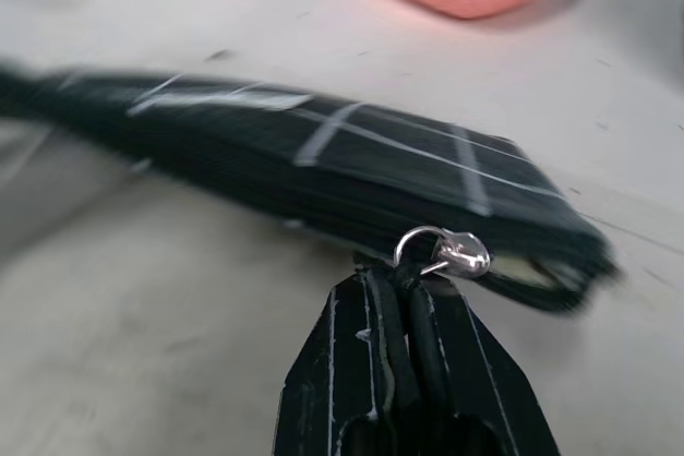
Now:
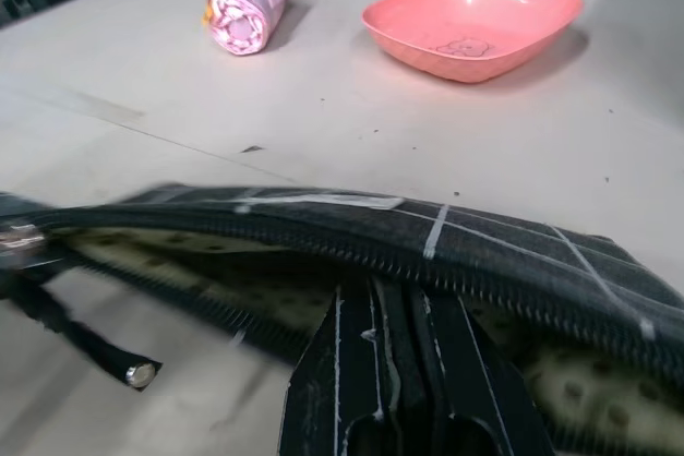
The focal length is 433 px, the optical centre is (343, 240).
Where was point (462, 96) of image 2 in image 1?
[454, 30]
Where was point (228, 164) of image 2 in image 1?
[194, 67]
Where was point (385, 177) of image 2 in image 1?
[373, 99]
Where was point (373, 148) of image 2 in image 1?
[360, 70]
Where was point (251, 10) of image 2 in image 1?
out of view
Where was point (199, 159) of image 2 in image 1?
[159, 59]
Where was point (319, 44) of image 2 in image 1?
out of view
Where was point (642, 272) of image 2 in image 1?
on the gripper
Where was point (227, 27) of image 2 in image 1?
out of view
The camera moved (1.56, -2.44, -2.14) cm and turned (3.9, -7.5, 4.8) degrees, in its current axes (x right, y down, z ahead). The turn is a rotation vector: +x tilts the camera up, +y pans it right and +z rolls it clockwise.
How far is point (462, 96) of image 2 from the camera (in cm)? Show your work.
Same point in image 1: (454, 30)
Lens distortion: small
Corrected for the turn = (454, 30) rotated by (-3.9, 7.5, -4.8) degrees = (495, 47)
Shift in y = 47 − 96 = -49 px
Pixels from centre = 47 − 240 = -193 px
Depth = (focal length × move down − pixels from centre × move ahead) ÷ shift = (433 × (-2.44) − (-193) × (-2.14)) ÷ (-49) = (-1056.52 − 413.02) ÷ (-49) = -1469.54 ÷ (-49) = 30.0 cm
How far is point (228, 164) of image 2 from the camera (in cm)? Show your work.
Same point in image 1: (194, 67)
Lens distortion: small
Corrected for the turn = (194, 67) rotated by (-3.9, 7.5, -4.8) degrees = (246, 116)
Shift in y = 116 − 164 = -48 px
Pixels from centre = 116 − 240 = -124 px
Depth = (focal length × move down − pixels from centre × move ahead) ÷ shift = (433 × (-2.44) − (-124) × (-2.14)) ÷ (-48) = (-1056.52 − 265.36) ÷ (-48) = -1321.88 ÷ (-48) = 27.5 cm
